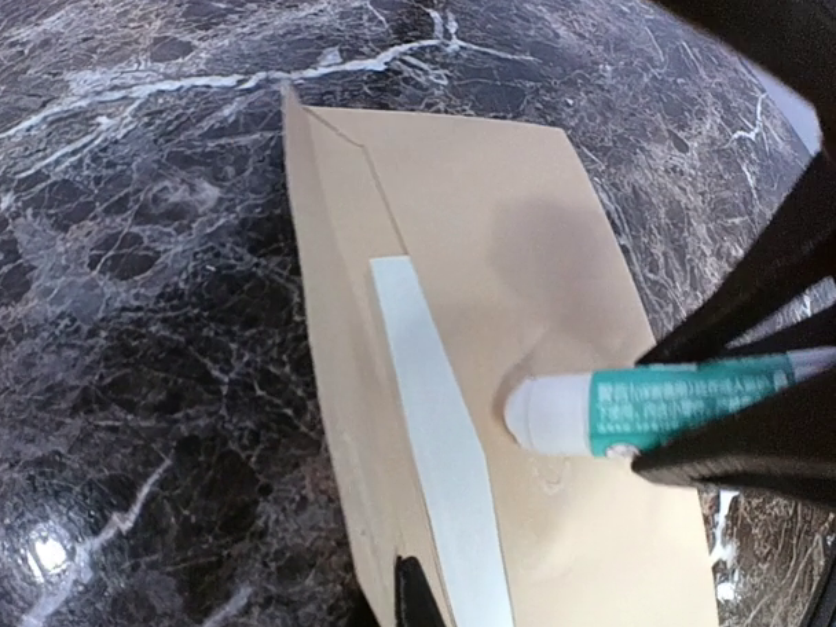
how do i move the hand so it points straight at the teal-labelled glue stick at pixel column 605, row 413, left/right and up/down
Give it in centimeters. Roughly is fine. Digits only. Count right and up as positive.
(5, 3)
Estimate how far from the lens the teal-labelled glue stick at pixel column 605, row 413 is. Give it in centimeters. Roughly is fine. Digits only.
10
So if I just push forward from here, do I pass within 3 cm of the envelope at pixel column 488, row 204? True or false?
False.
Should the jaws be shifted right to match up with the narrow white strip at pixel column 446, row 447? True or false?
True.
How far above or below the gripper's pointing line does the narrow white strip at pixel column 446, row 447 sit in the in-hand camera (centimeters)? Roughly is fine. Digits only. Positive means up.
1
